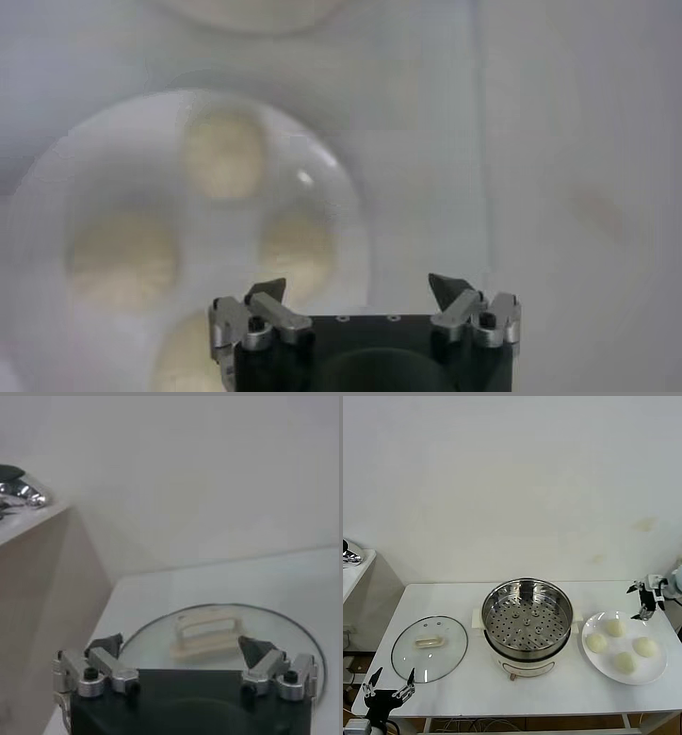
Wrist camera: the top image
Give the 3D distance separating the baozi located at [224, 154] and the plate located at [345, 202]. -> 13.2 cm
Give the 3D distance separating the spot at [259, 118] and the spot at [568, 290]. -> 52.0 cm
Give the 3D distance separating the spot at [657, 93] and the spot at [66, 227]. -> 94.6 cm
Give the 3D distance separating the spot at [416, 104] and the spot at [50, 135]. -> 38.6 cm
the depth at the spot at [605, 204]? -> 58.7 cm
